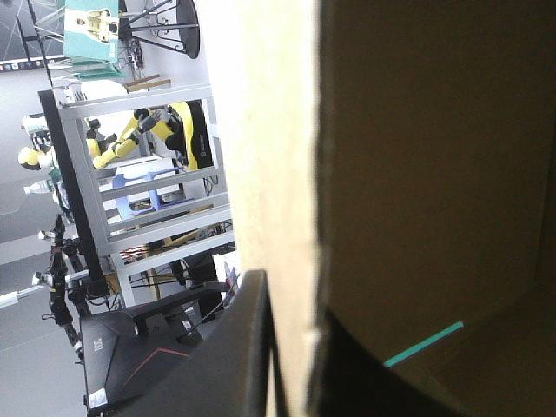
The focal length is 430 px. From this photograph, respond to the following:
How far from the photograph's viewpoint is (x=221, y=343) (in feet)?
0.261

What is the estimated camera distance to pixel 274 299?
96mm

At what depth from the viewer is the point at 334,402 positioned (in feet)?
0.198

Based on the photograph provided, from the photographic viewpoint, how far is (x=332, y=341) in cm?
8.0

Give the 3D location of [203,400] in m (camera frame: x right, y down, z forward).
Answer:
(-0.010, 0.030, 0.061)

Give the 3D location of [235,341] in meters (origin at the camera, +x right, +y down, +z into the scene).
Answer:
(-0.007, 0.029, 0.080)

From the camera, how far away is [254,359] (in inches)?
2.93

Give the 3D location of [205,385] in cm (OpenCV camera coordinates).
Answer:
(-1.0, 3.0, 6.6)

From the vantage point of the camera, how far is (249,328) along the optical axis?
84mm

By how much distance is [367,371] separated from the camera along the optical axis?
7.0cm

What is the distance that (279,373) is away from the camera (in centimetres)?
9.2

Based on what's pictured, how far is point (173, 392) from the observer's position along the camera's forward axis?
0.209 ft
